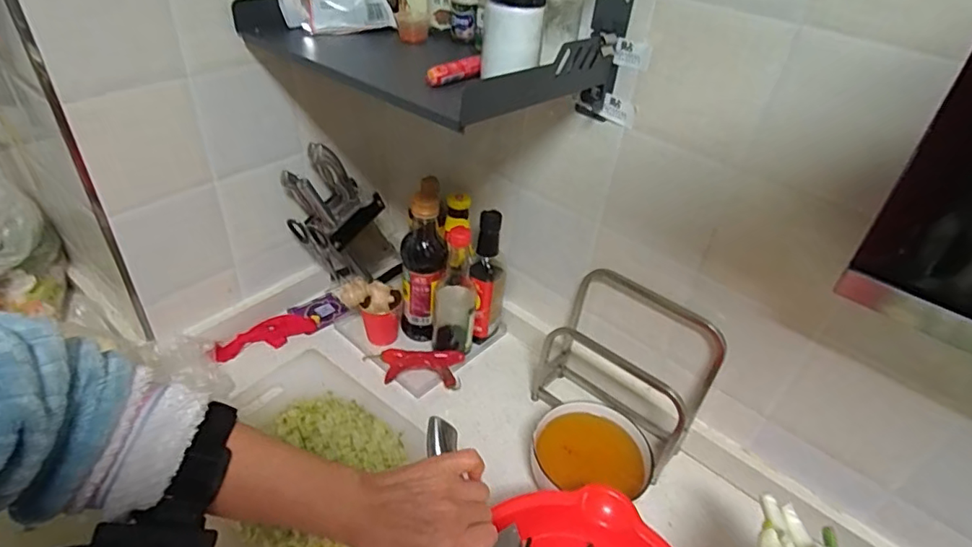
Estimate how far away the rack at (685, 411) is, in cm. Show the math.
Edge pixels: (546, 334), (691, 427)
Physical size ≈ 24.8 cm
Size in pixels = √((691 − 546)² + (427 − 334)²) = 172 px
Focal length ≈ 540 px
Depth = focal length × physical size ÷ size in pixels = 540 × 24.8 ÷ 172 = 77.9 cm
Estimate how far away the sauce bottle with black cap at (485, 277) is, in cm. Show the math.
Edge pixels: (483, 210), (489, 338)
Physical size ≈ 20.9 cm
Size in pixels = √((489 − 483)² + (338 − 210)²) = 128 px
Depth = focal length × physical size ÷ size in pixels = 540 × 20.9 ÷ 128 = 88.2 cm
